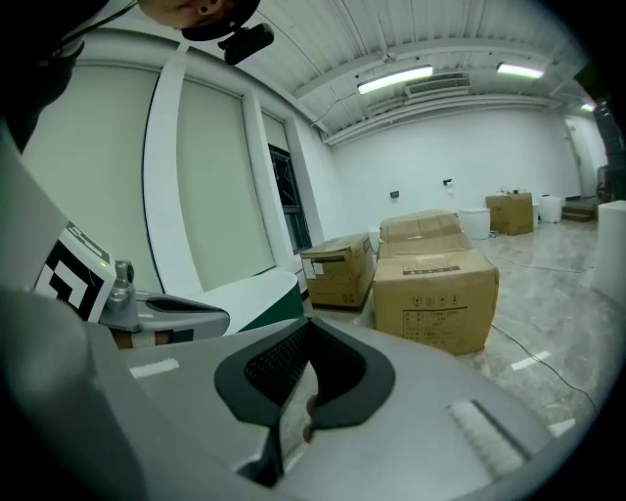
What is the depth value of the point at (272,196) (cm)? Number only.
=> 134.7
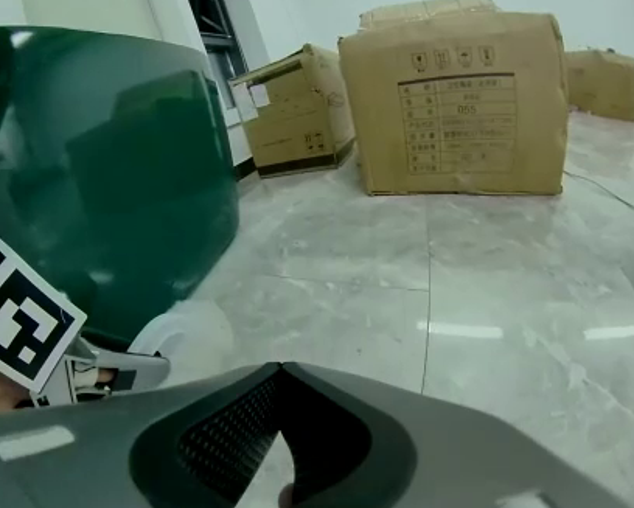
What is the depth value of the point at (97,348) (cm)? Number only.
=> 12.5
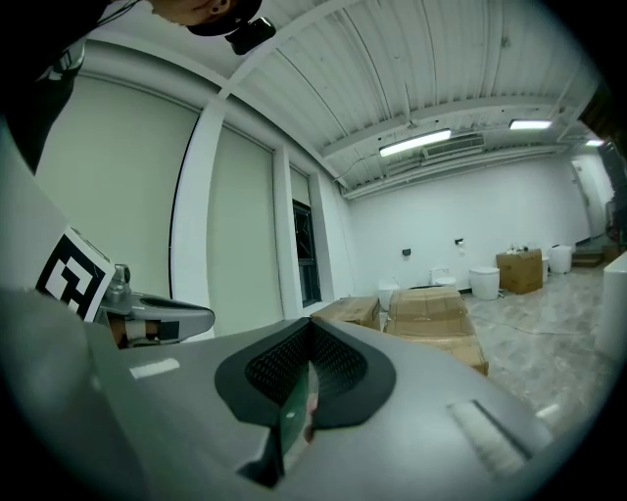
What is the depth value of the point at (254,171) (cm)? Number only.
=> 149.3
